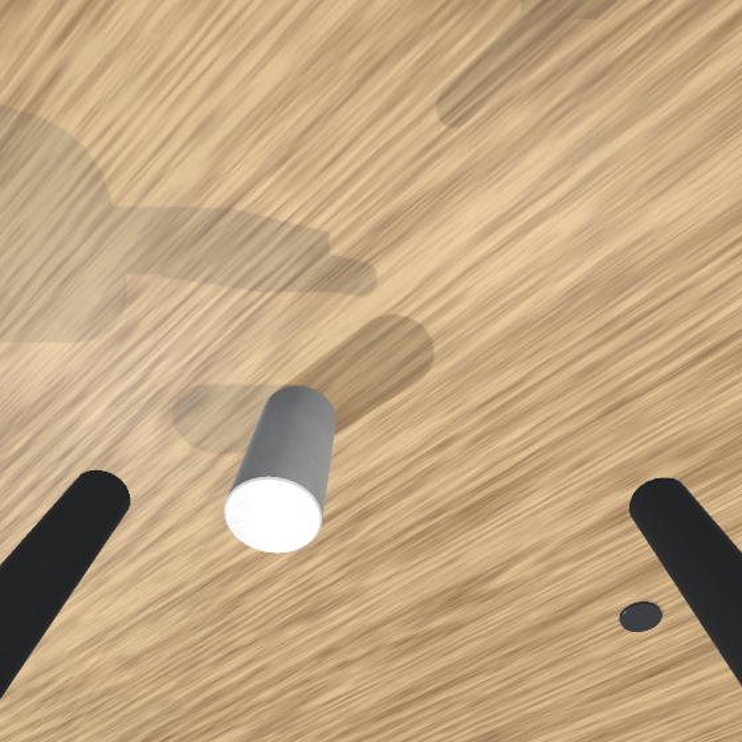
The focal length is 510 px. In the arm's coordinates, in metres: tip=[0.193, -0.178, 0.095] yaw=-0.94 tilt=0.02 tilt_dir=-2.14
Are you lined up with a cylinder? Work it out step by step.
Cylinder: at (284, 473)
Where the gripper would land: (378, 302)
Gap right in the picture ~ -0.032 m
Gap up in the picture ~ -0.040 m
Picture right, in the arm's axes = (cos(yaw), sin(yaw)) = (cos(-0.94), sin(-0.94)) = (0.590, -0.808)
Picture up, in the arm's axes = (-sin(yaw), cos(yaw)) = (0.808, 0.590)
Move = gap right * picture right + gap up * picture up = -0.032 * (0.590, -0.808) + (-0.040) * (0.808, 0.590) = (-0.051, 0.002) m
New position = tip + move = (0.193, -0.178) + (-0.051, 0.002) = (0.142, -0.176) m
Length of the move = sqrt((-0.051)**2 + 0.002**2) = 0.051 m
Lined up (within 0.02 m)? 0.051 >= 0.02, so no
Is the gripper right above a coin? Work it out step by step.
Coin: at (640, 616)
Where the gripper would land: (378, 302)
Gap right in the picture ~ 0.152 m
Gap up in the picture ~ -0.185 m
Picture right, in the arm's axes = (cos(yaw), sin(yaw)) = (cos(-0.94), sin(-0.94)) = (0.590, -0.808)
Picture up, in the arm's axes = (-sin(yaw), cos(yaw)) = (0.808, 0.590)
Move = gap right * picture right + gap up * picture up = 0.152 * (0.590, -0.808) + (-0.185) * (0.808, 0.590) = (-0.060, -0.232) m
New position = tip + move = (0.193, -0.178) + (-0.060, -0.232) = (0.133, -0.410) m
Length of the move = sqrt((-0.060)**2 + (-0.232)**2) = 0.240 m
Lined up (within 0.02 m)? 0.240 >= 0.02, so no
